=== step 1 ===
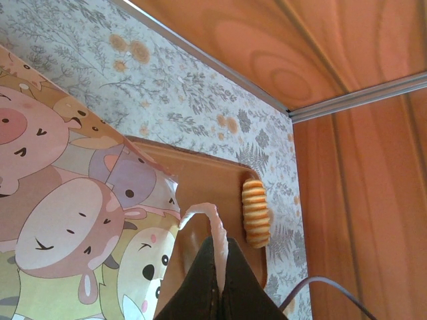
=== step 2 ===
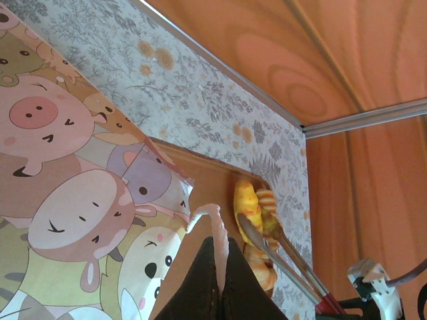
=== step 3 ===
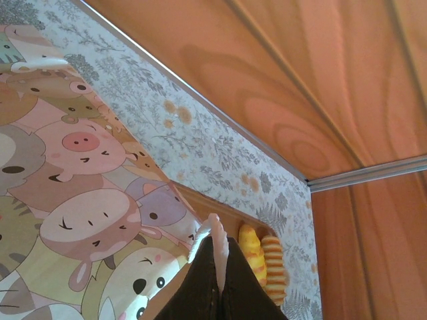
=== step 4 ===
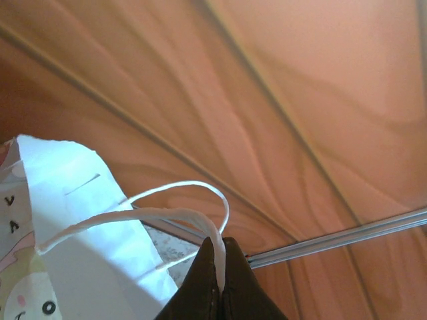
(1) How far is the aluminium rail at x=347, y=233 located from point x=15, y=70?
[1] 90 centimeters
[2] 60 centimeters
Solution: 1
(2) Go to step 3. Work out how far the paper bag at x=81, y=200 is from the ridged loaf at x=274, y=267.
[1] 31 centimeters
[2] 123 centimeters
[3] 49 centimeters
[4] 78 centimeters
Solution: 3
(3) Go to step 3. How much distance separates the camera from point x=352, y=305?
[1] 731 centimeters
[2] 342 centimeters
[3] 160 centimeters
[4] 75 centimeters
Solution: 4
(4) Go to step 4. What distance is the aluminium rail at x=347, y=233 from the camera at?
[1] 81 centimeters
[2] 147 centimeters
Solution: 1
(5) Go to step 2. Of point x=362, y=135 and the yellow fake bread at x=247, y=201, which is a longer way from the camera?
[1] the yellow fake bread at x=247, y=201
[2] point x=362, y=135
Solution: 2
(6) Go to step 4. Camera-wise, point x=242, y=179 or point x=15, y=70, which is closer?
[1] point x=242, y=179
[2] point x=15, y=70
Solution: 2
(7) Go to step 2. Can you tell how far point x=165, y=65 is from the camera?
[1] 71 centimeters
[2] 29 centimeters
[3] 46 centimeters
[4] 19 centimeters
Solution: 3
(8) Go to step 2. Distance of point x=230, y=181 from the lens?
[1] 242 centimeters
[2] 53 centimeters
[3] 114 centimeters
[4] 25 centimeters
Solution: 2
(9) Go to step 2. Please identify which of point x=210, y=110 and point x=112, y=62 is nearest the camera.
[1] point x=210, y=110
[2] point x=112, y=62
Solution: 2
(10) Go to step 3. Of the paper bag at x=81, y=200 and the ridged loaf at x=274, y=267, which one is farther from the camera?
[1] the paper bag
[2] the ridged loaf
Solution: 2
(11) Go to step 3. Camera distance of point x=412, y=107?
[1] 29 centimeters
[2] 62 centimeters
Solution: 2
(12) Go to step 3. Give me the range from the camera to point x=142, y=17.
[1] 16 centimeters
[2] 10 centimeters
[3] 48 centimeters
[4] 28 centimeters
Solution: 3
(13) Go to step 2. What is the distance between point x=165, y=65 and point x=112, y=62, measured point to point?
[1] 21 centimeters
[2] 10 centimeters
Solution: 2
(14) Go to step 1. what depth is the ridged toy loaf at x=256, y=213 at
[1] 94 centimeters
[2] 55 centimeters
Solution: 2
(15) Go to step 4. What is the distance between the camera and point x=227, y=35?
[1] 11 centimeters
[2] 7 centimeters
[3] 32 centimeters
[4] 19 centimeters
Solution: 3
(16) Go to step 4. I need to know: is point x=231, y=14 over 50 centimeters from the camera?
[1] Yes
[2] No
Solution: 2
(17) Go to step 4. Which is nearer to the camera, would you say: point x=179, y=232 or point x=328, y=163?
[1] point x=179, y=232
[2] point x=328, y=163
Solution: 2
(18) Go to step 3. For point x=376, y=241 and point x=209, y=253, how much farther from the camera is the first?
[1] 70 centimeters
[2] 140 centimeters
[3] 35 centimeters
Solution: 1
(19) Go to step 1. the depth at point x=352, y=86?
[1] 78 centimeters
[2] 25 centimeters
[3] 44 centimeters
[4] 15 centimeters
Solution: 1
